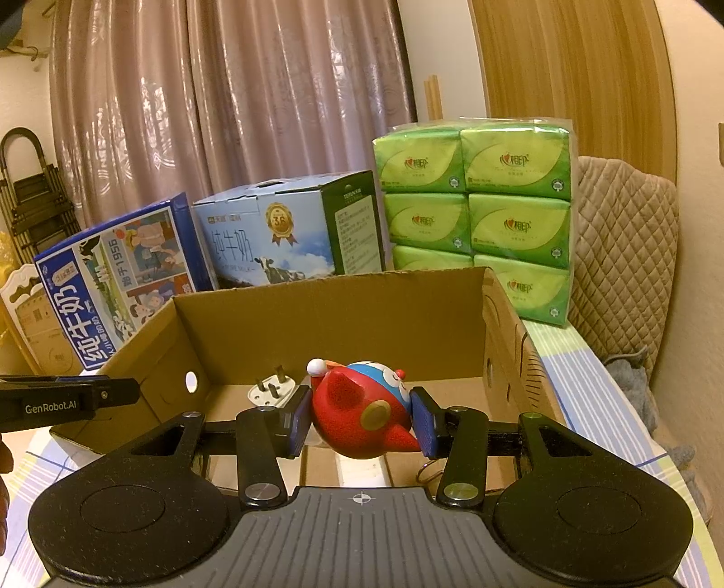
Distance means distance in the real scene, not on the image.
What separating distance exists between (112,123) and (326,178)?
1522 mm

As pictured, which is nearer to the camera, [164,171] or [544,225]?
[544,225]

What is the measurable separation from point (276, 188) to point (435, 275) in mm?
247

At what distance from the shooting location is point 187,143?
120.4cm

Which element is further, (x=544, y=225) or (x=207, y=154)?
(x=207, y=154)

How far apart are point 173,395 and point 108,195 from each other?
1.599 meters

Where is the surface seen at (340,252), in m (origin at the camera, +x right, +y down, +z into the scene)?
(-0.024, -0.073, 0.399)

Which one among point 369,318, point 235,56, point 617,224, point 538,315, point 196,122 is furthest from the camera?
point 196,122

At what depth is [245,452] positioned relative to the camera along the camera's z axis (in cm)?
7.2

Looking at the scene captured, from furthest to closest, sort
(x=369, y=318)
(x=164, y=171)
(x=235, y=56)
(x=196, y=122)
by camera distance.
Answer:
(x=164, y=171), (x=196, y=122), (x=235, y=56), (x=369, y=318)

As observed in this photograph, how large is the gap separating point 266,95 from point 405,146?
1103 millimetres

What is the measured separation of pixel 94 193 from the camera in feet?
4.199

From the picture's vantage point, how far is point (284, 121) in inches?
46.66

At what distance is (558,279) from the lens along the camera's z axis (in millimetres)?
356

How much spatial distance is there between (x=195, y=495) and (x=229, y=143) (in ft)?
4.716

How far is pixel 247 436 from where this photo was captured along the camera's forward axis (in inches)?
3.12

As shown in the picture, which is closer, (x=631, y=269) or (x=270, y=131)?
(x=631, y=269)

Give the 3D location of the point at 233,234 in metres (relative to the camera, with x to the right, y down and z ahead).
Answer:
(-0.184, -0.113, 0.458)

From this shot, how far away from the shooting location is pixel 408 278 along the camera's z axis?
29.2cm

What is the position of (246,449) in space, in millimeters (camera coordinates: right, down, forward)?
(-27, 32, 73)

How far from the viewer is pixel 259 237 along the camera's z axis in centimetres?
43.3

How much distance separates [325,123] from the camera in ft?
3.842

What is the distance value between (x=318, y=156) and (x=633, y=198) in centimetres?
111.2
